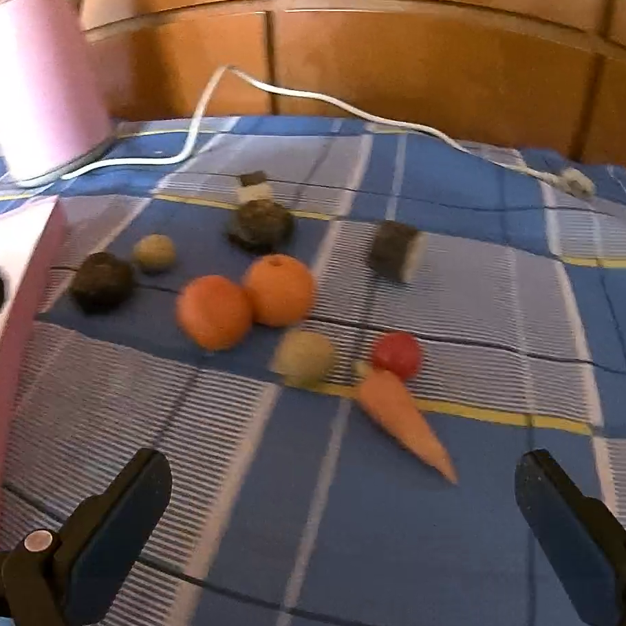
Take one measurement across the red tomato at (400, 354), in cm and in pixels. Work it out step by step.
Real span ~ 2.6 cm
Edges: (375, 340), (420, 366)
Span in pixels = sqrt((420 - 375)**2 + (366 - 340)**2) = 52 px
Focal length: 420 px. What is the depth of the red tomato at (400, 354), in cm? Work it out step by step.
Distance from the camera = focal length * real span / span in pixels = 420 * 2.6 / 52 = 21.0 cm
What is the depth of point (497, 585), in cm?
13.6
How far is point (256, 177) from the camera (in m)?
0.307
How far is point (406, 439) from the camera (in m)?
0.179
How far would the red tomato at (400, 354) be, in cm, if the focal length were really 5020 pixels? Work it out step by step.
Distance from the camera = focal length * real span / span in pixels = 5020 * 2.6 / 52 = 251.0 cm
